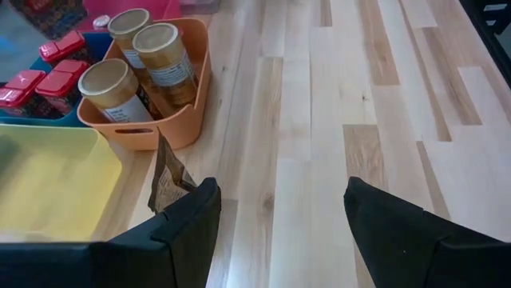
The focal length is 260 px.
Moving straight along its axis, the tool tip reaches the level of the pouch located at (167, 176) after 0.12 m.
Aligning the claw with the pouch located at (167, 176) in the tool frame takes 0.10 m to the left and 0.05 m down.
